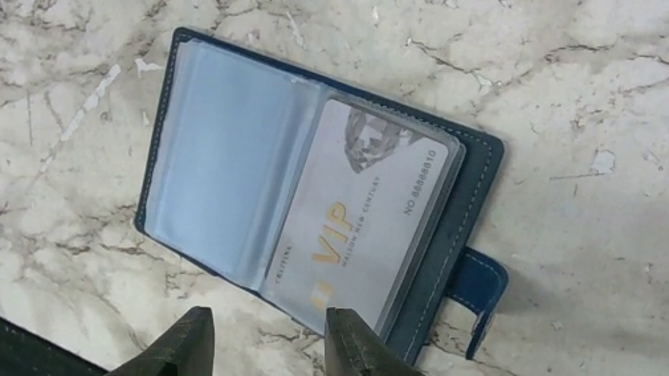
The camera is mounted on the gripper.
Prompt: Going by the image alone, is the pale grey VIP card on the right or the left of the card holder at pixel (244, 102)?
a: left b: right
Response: b

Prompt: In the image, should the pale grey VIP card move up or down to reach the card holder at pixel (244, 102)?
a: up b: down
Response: a

